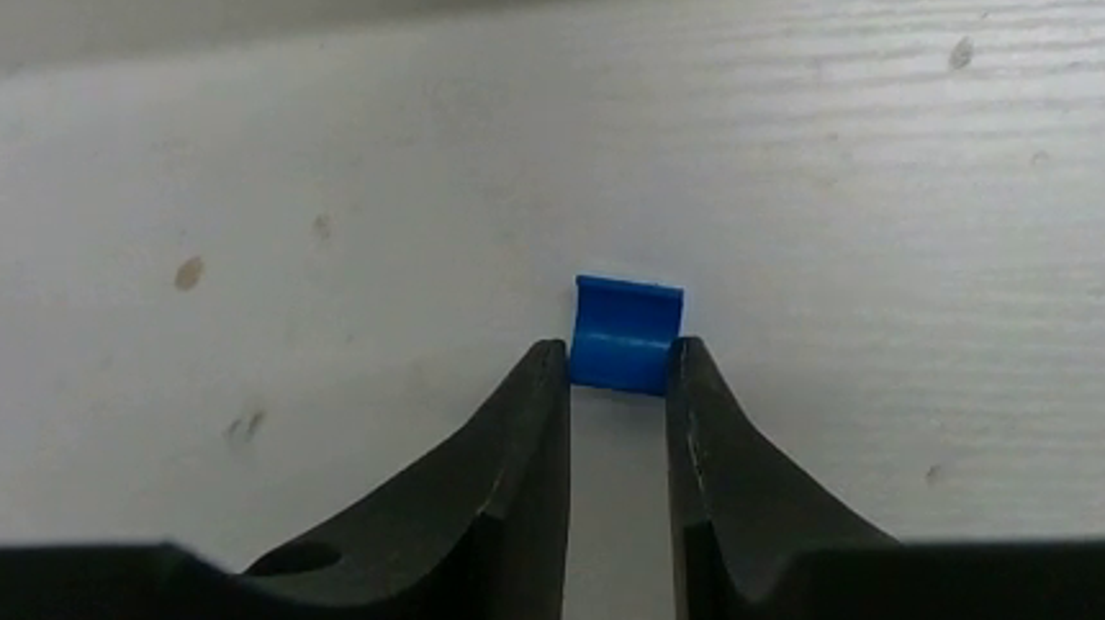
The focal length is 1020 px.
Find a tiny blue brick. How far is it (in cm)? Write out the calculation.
Location: (628, 325)
Endpoints: (616, 390), (631, 283)
Apparent span = √((631 − 616)² + (390 − 283)²) = 108 px
Physical span ≈ 1.6 cm
Distance = focal length × physical span / apparent span = 1020 × 1.6 / 108 = 15.1 cm
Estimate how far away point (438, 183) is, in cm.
16.4
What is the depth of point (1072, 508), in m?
0.152
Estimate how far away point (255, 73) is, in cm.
16.9
